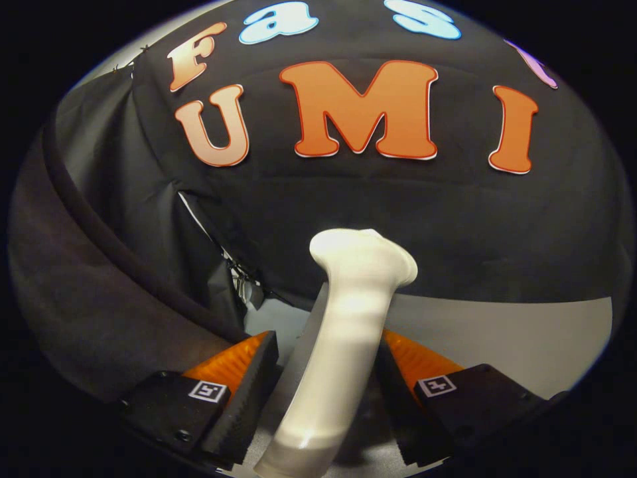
In this photo, of the point at (504, 193) and the point at (223, 113), the one closer to the camera is the point at (504, 193).
In the real scene, the point at (178, 109) and the black cloth wall at pixel (422, 219) are separated by 105.2 centimeters, point to point.
The distance between the camera and the point at (410, 310) comes out to 17.6 centimeters.
